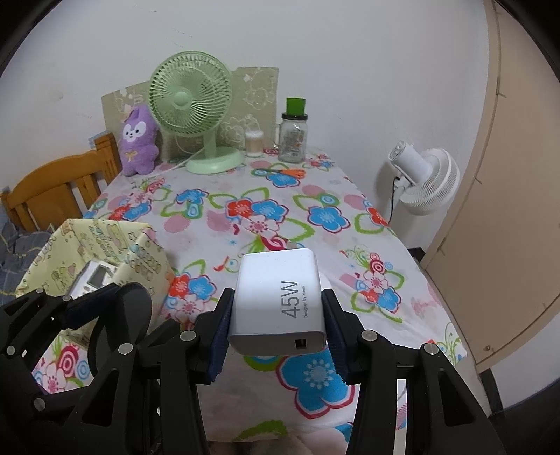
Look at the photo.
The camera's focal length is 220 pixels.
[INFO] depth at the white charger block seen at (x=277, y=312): 9.6 centimetres.
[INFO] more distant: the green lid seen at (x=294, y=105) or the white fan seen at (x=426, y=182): The white fan.
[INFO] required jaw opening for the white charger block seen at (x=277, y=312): 4.3 centimetres.
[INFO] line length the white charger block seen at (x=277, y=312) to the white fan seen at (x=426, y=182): 76.3 centimetres.
